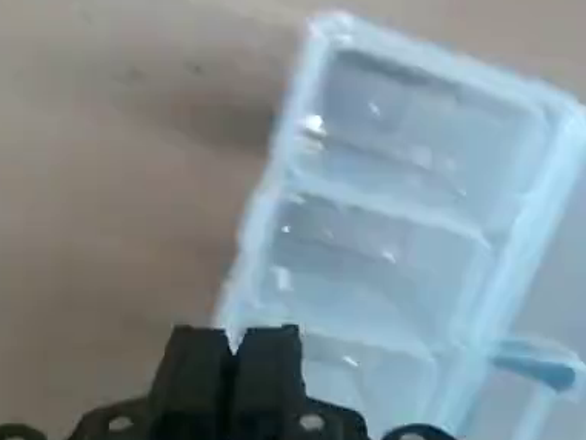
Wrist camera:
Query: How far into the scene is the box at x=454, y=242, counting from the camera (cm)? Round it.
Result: I'd estimate 30 cm.
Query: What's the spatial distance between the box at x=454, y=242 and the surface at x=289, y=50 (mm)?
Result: Straight line: 127 mm.
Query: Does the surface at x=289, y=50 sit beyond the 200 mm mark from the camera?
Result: yes
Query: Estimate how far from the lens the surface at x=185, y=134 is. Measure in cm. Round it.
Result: That's 31 cm.
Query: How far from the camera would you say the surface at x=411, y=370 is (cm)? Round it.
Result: Maybe 30 cm.
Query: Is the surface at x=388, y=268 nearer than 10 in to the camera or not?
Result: no
